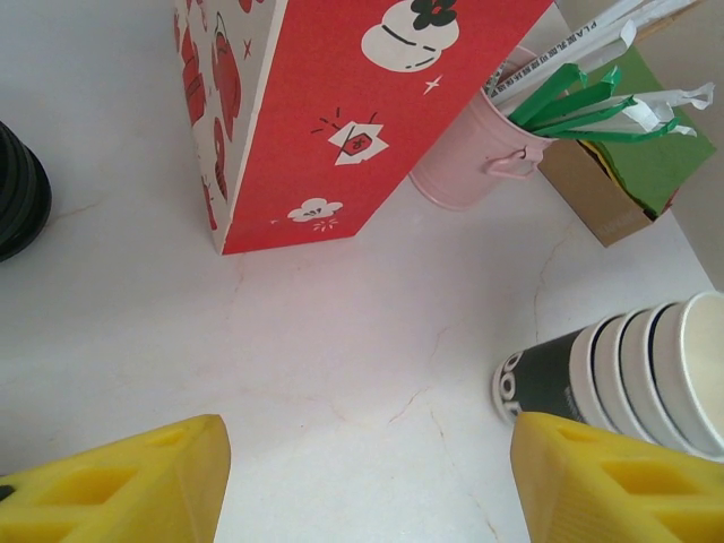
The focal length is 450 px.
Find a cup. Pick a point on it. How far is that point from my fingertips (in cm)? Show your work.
Where the fingertips would meet: pixel (370, 436), depth ≈ 9.4 cm
Cup: pixel (687, 338), depth ≈ 23.5 cm
Ahead = object depth - fingertip depth = 23.5 - 9.4 = 14.1 cm
Right of the fingertips ≈ 17.2 cm
Down from the fingertips ≈ 0.1 cm
Total distance = sqrt(ahead^2 + right^2 + down^2) = sqrt(14.1^2 + 17.2^2 + 0.1^2) = 22.2 cm
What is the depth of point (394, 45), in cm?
17.5
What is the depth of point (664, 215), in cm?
55.8
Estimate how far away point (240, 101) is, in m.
0.196
